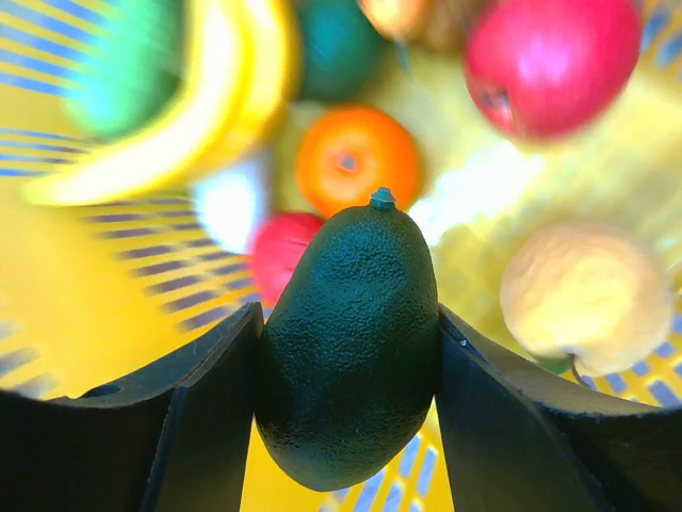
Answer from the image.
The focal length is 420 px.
longest side of the green fruit at pixel column 348, row 344: 3.2 inches.
closer to viewer the green fruit at pixel column 348, row 344 vs the orange at pixel column 356, row 152: The green fruit.
grip width for the green fruit at pixel column 348, row 344: 2.1 inches.
